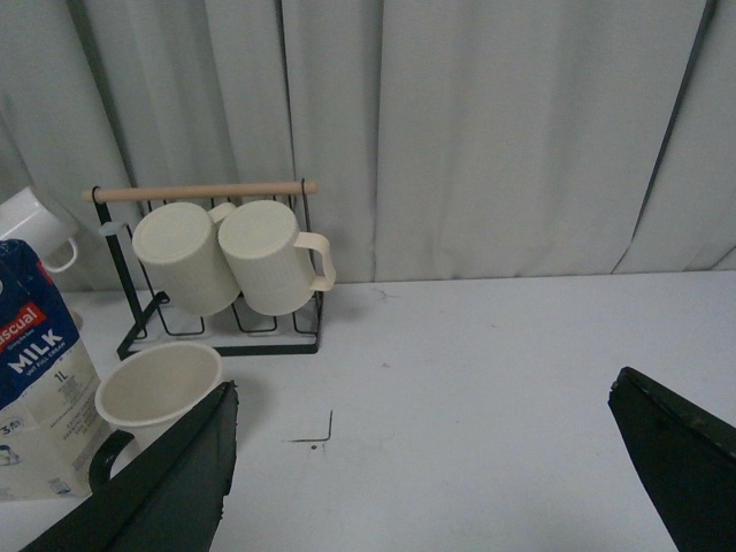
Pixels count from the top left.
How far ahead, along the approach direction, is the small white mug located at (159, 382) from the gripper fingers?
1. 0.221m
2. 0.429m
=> 1
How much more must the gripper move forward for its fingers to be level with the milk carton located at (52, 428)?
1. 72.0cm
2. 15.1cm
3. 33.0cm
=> 2
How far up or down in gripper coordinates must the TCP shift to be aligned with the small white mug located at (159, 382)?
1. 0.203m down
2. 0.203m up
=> 1
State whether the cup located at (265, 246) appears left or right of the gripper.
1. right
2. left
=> 2
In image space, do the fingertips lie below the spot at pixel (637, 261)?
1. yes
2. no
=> 1
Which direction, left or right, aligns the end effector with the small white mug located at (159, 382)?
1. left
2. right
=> 1
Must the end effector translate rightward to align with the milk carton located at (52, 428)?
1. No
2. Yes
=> 1
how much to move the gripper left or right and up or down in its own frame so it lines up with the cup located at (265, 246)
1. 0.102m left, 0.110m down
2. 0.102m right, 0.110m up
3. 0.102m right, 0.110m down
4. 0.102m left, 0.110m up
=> 1
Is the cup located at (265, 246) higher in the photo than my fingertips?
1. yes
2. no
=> 1
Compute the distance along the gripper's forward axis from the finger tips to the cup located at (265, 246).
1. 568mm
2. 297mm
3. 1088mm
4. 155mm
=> 2
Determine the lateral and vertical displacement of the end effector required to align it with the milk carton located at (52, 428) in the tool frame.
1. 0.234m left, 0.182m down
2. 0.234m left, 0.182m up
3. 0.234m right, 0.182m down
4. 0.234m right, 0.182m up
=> 1
